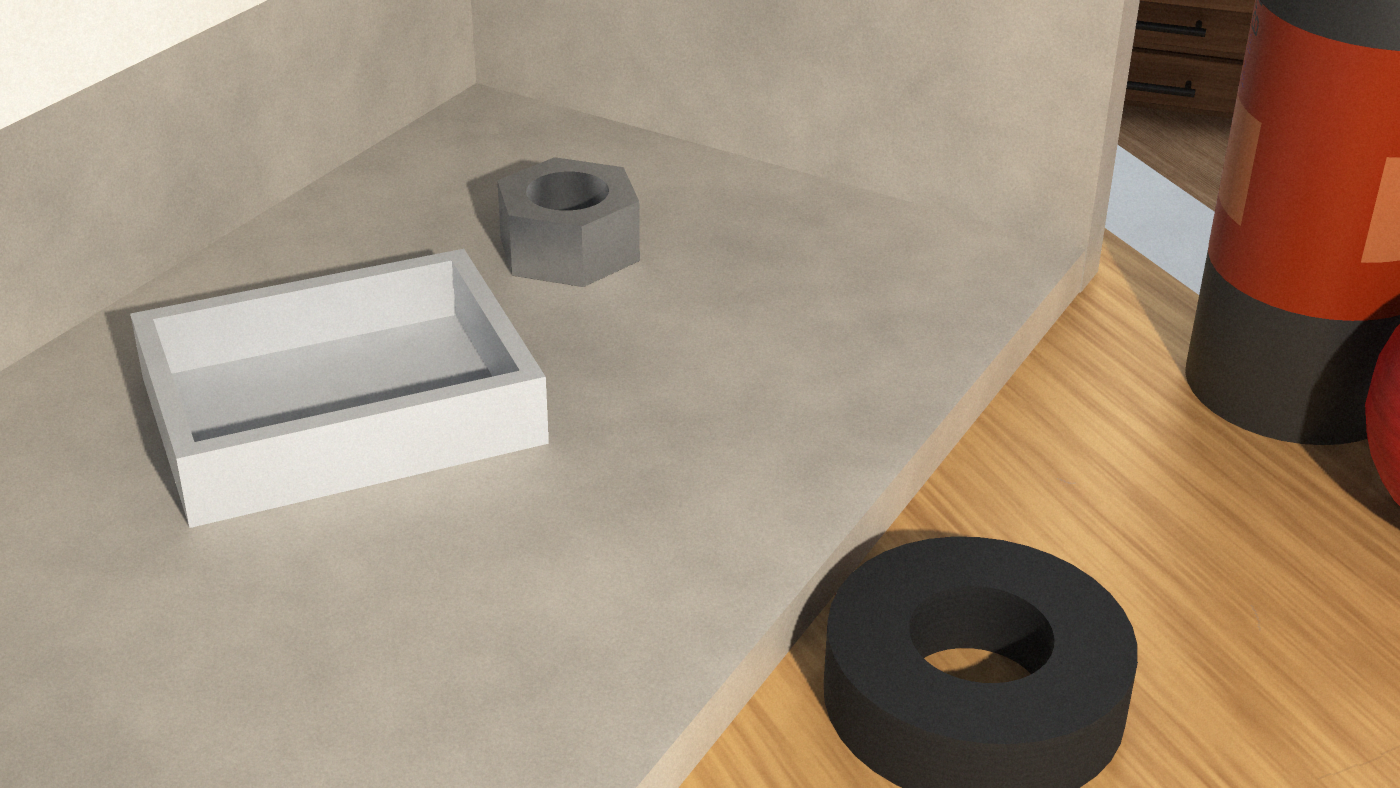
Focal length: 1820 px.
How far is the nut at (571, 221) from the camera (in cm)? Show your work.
Physical size ≈ 4.1 cm
Opposite edges: (500, 224), (638, 219)
Size in pixels = √((638 - 500)² + (224 - 219)²) = 138 px
Depth = focal length · physical size / size in pixels = 1820 · 4.1 / 138 = 54.1 cm
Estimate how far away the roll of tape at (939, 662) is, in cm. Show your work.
Physical size ≈ 6.8 cm
Opposite edges: (825, 662), (1137, 662)
Size in pixels = 1137 - 825 = 312 px
Depth = focal length · physical size / size in pixels = 1820 · 6.8 / 312 = 39.7 cm
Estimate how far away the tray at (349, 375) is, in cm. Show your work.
Physical size ≈ 9.3 cm
Opposite edges: (156, 421), (519, 336)
Size in pixels = √((519 - 156)² + (421 - 336)²) = 373 px
Depth = focal length · physical size / size in pixels = 1820 · 9.3 / 373 = 45.4 cm
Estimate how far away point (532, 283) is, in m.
0.534
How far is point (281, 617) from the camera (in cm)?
41.2
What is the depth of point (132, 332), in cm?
51.0
